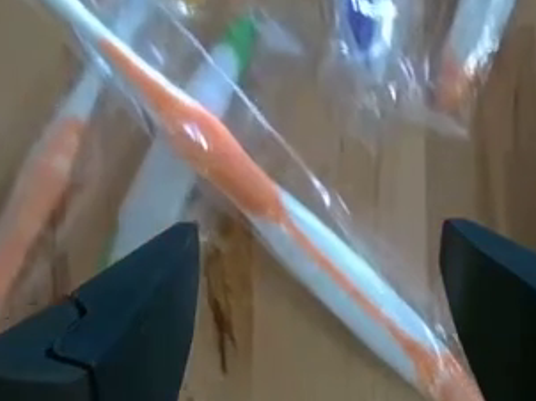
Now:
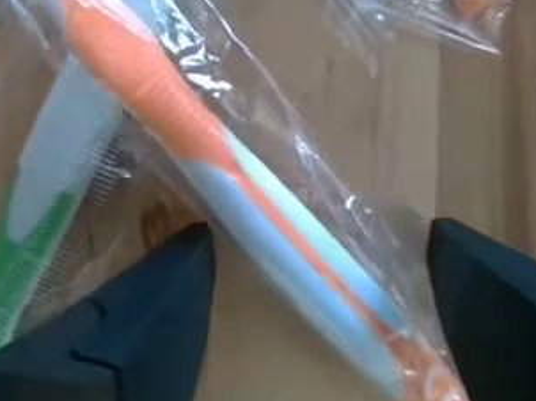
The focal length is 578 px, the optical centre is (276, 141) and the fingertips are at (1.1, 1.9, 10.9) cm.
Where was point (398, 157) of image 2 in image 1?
[396, 215]
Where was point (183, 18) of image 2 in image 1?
[235, 116]
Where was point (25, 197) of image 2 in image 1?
[123, 245]
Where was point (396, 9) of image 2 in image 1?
[390, 108]
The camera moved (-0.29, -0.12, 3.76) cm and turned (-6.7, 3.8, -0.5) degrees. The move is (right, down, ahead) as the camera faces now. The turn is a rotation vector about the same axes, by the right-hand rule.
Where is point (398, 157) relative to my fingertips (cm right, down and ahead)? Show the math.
In image 1: (396, 215)
Lens distortion: small
With the camera's turn undone = (396, 215) rotated by (6.7, -3.8, 0.5) degrees = (355, 147)
Parallax in x = 355 − 398 = -43 px
Pixels from centre = 355 − 276 = 79 px
Depth = (focal length × move right − pixels from centre × move ahead) ÷ parallax = (578 × (-0.29) − 79 × 3.76) ÷ (-43) = (-167.62 − 297.04) ÷ (-43) = -464.66 ÷ (-43) = 10.8 cm
Right of the camera = (x − centre x) × depth ÷ focal length = (398 − 276) × 10.8 ÷ 578 = 2.3 cm
Down from the camera = (y − centre y) × depth ÷ focal length = (157 − 141) × 10.8 ÷ 578 = 0.3 cm
Offset = (right, down, depth) − fingertips = (2.3, 0.3, 10.8) − (1.1, 1.9, 10.9) = (1.2, -1.6, -0.1) cm
Between the fingers? maybe
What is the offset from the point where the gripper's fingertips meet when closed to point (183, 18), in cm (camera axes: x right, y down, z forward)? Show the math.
In image 1: (235, 116)
Lens distortion: small
With the camera's turn undone = (235, 116) rotated by (6.7, -3.8, 0.5) degrees = (196, 47)
Parallax in y = 47 − 18 = 29 px
Pixels from centre = 47 − 141 = -94 px
Depth = (focal length × move down − pixels from centre × move ahead) ÷ parallax = (578 × (-0.12) − (-94) × 3.76) ÷ 29 = (-69.36 − (-353.44)) ÷ 29 = 284.08 ÷ 29 = 9.8 cm
Right of the camera = (x − centre x) × depth ÷ focal length = (183 − 276) × 9.8 ÷ 578 = -1.6 cm
Down from the camera = (y − centre y) × depth ÷ focal length = (18 − 141) × 9.8 ÷ 578 = -2.1 cm
Offset = (right, down, depth) − fingertips = (-1.6, -2.1, 9.8) − (1.1, 1.9, 10.9) = (-2.7, -4.0, -1.1) cm
Between the fingers? no
